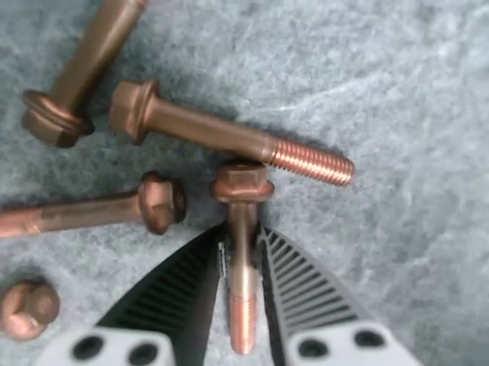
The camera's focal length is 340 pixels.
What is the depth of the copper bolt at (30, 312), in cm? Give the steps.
Actual size ≈ 1.8 cm
Opposite edges: (8, 290), (45, 327)
Size in the image = √((45 - 8)² + (327 - 290)²) = 52 px
Distance = focal length × actual size / size in the image = 340 × 1.8 / 52 = 11.8 cm
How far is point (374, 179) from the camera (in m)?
0.109
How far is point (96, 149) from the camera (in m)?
0.105
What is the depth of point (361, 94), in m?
0.102
